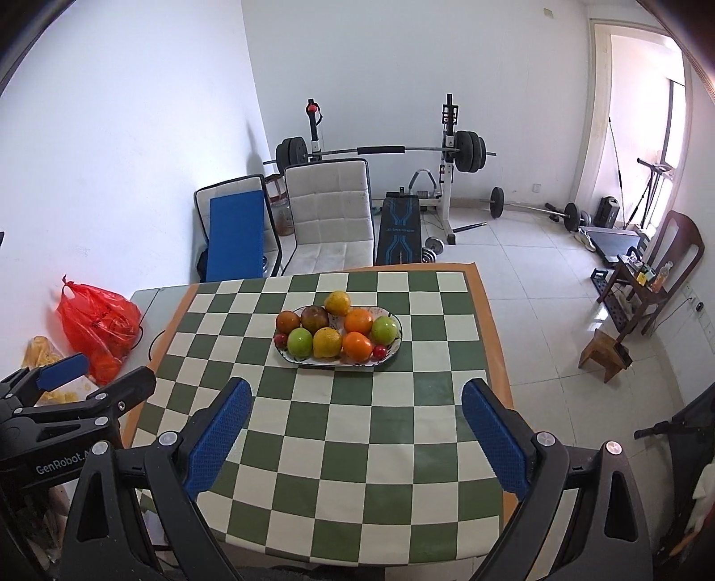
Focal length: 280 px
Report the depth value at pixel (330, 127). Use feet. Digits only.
6.4
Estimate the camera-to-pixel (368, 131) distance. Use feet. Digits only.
6.4
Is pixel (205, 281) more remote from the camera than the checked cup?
Not found
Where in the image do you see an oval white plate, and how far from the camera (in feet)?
(397, 342), 1.9 ft
